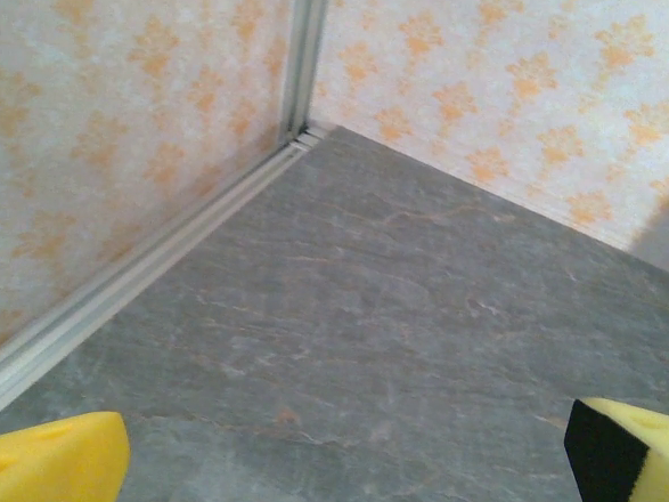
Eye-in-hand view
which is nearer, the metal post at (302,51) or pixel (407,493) pixel (407,493)
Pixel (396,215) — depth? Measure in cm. about 55.0 centimeters
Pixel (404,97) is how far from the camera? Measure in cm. about 61.1 centimeters
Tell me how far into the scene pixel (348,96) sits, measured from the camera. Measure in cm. about 64.8 centimeters
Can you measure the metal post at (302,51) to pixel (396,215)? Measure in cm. about 26.3 centimeters
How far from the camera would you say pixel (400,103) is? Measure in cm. about 61.9 centimeters
